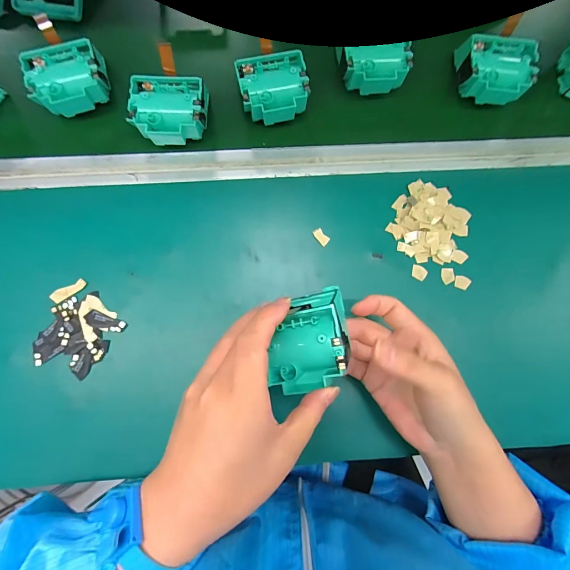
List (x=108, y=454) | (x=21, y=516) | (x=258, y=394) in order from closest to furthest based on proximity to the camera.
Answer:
(x=258, y=394) → (x=21, y=516) → (x=108, y=454)

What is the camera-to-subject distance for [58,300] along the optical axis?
1.077ft

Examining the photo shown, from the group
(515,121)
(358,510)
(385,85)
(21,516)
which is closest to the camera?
(21,516)

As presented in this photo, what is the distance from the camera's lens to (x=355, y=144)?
377 mm

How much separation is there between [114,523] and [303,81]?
409mm

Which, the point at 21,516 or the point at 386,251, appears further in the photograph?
the point at 386,251

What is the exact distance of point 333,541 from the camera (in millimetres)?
239

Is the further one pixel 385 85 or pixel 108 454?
pixel 385 85

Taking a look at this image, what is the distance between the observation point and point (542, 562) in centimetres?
22.6

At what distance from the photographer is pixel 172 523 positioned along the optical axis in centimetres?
18.9

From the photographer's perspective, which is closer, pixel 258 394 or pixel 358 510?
pixel 258 394

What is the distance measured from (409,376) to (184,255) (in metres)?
0.243

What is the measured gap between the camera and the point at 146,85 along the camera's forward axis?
0.348 m

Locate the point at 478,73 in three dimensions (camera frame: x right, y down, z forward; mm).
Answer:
(210, -229, 350)

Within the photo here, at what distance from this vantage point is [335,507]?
292 millimetres

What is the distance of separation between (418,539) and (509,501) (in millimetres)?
79

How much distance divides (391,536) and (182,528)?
6.58 inches

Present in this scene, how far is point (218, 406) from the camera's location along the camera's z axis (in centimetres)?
19.3

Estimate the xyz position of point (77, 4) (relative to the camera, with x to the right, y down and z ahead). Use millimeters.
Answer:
(-250, -337, 388)

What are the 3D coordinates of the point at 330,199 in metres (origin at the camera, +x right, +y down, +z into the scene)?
(0.051, -0.095, 0.359)

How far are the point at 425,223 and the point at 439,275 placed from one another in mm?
59

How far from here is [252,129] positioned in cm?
37.8

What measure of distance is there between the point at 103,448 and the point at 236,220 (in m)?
0.268
